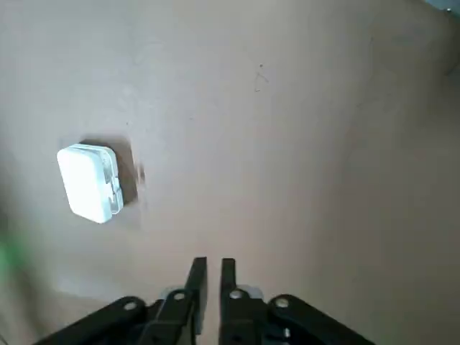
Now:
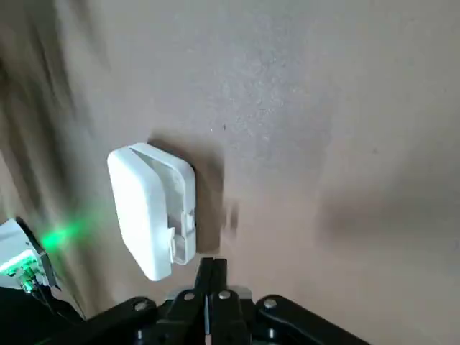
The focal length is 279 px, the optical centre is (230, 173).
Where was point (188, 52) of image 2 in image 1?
[100, 89]
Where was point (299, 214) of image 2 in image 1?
[172, 156]
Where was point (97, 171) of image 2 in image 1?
[34, 178]
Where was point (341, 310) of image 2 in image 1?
[203, 198]
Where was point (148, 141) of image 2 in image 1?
[80, 142]
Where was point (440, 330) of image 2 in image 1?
[235, 186]
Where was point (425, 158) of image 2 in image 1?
[206, 117]
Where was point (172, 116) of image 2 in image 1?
[95, 124]
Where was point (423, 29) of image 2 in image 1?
[190, 74]
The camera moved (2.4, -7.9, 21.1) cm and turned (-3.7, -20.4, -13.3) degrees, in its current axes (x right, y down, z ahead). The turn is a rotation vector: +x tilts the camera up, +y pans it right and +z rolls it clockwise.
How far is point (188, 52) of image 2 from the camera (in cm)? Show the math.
Match in image 1: (100, 89)
Lens distortion: small
Corrected for the turn = (100, 89) rotated by (3.7, 20.4, 13.3) degrees = (228, 61)
Shift in x = 228 - 188 = 40 px
Pixels from centre = 228 - 230 = -2 px
Depth = (focal length * move right - pixels from centre * move ahead) / shift = (279 * 2.4 - (-2) * 21.1) / 40 = (669.6 - (-42.2)) / 40 = 711.8 / 40 = 17.8 cm
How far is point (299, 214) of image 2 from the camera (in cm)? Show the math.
Match in image 1: (172, 156)
Lens distortion: small
Corrected for the turn = (172, 156) rotated by (3.7, 20.4, 13.3) degrees = (279, 137)
Shift in y = 137 - 214 = -77 px
Pixels from centre = 137 - 173 = -36 px
Depth = (focal length * move down - pixels from centre * move ahead) / shift = (279 * (-7.9) - (-36) * 21.1) / (-77) = (-2204.1 - (-759.6)) / (-77) = -1444.5 / (-77) = 18.8 cm
